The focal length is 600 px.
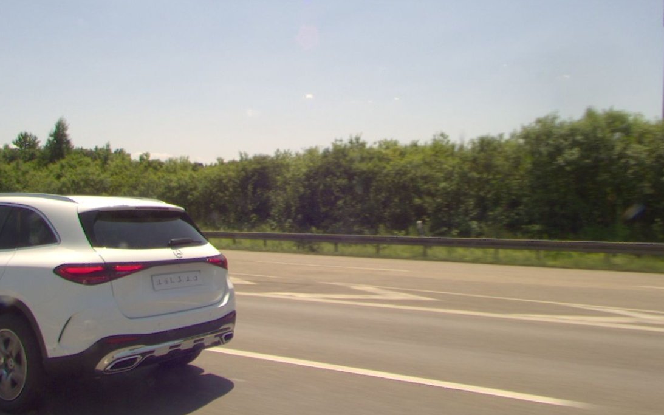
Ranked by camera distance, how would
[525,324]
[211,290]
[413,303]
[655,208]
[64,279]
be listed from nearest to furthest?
[211,290] → [64,279] → [525,324] → [413,303] → [655,208]

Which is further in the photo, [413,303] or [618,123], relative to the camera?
[618,123]

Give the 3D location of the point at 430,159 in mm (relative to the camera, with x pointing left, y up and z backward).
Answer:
(-4310, 2028, -26568)

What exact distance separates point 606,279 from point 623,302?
4376 millimetres

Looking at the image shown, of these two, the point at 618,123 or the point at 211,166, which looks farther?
the point at 211,166

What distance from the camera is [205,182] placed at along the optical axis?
1399 inches

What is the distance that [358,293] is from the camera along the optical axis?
449 inches

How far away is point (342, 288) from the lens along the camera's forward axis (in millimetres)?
12232

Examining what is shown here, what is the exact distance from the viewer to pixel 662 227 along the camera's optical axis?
778 inches

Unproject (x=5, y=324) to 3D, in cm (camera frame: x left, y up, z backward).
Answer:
(248, -86, -442)

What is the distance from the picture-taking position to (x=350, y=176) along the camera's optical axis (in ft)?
104

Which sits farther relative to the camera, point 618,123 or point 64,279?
point 618,123

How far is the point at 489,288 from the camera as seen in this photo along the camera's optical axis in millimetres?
12316

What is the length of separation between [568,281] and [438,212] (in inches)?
481

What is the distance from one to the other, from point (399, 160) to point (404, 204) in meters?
2.38

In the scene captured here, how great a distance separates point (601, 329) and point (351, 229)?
818 inches

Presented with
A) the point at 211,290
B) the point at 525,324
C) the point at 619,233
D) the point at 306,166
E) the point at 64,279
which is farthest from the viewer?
the point at 306,166

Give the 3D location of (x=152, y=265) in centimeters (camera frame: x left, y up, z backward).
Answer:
(117, -36, -382)

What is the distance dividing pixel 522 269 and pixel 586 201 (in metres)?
6.92

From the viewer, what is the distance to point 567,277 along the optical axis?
14.9m

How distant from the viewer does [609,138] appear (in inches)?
829

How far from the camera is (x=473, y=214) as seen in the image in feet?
82.3

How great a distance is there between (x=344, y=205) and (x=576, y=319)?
64.2 ft
